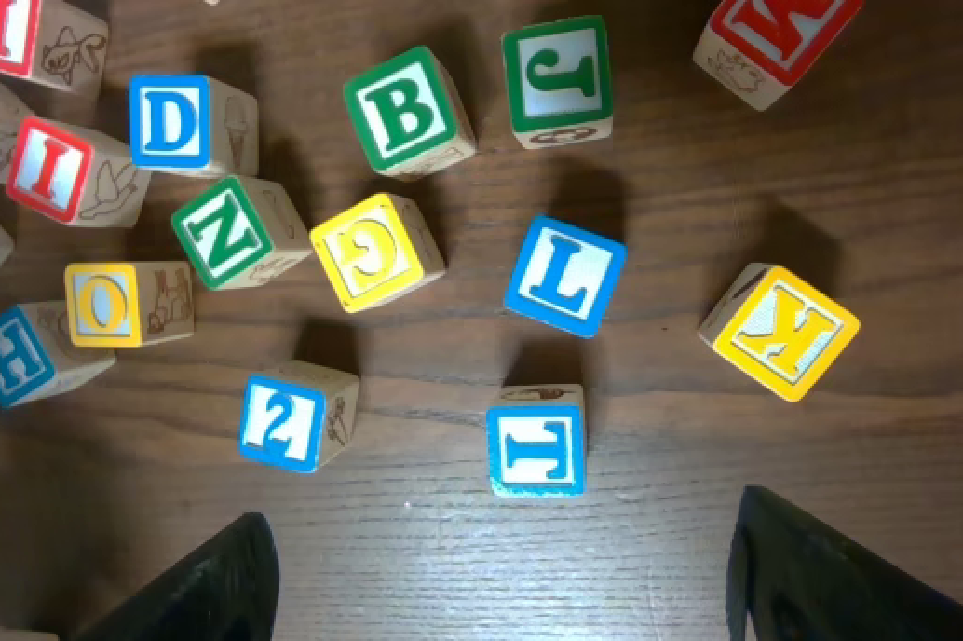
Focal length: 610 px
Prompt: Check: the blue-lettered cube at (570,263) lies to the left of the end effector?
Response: Nope.

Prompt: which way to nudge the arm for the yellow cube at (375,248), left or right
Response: I'm going with left.

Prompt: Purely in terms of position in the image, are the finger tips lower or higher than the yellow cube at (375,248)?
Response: The finger tips are lower in the image.

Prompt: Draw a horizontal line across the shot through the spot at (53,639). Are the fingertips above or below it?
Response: The fingertips appear above the spot at (53,639) in the shot.

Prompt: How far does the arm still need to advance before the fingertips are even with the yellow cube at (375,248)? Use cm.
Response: Around 11.4 centimetres to go.

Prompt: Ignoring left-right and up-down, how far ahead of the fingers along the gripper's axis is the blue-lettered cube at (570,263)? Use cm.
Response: Around 10.2 centimetres forward.

